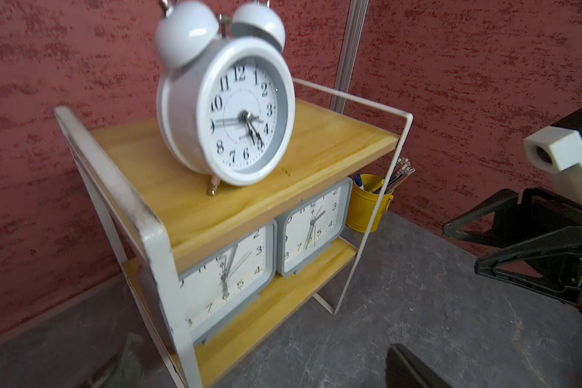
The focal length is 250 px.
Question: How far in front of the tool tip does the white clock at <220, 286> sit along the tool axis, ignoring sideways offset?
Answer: 14.6 centimeters

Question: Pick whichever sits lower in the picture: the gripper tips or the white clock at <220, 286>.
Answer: the gripper tips

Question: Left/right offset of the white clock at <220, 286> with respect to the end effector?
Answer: left by 4.4 centimeters

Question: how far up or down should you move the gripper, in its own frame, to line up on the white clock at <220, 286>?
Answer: down by 9.7 centimeters

